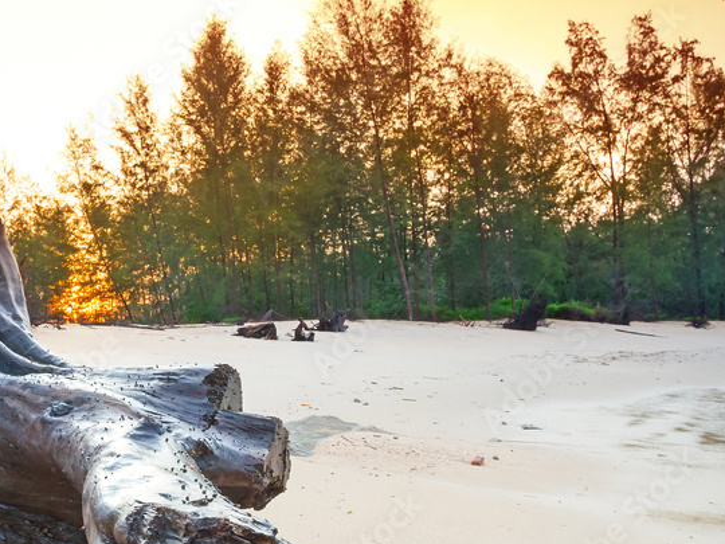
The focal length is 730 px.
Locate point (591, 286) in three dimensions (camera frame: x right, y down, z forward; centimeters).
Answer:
(759, 59, 2652)

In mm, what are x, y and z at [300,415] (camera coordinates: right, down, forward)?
(-440, 1003, 5018)

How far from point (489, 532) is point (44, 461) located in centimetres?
165

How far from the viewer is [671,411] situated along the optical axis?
6980 mm

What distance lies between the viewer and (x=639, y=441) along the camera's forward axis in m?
5.30

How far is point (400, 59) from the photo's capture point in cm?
1904

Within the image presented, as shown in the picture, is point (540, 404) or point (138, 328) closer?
point (540, 404)

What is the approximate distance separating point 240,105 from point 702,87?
1503cm

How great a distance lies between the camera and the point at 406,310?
73.9ft

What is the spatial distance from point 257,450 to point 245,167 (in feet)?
62.3

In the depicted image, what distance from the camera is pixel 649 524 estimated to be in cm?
311

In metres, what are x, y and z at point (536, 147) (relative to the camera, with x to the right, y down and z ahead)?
(5.33, -3.88, 24.84)

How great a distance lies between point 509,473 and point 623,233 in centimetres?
2289

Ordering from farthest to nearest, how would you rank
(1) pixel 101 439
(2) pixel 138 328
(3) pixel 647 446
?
(2) pixel 138 328
(3) pixel 647 446
(1) pixel 101 439

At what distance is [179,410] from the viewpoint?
201cm

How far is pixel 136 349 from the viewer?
377 inches

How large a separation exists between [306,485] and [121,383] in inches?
46.7

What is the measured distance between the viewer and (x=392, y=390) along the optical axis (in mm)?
6921

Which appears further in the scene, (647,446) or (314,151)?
(314,151)

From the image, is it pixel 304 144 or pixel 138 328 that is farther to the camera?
pixel 304 144

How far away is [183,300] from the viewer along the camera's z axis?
23.2 m

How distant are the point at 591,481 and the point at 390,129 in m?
16.5

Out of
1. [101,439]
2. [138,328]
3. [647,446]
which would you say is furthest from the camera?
[138,328]
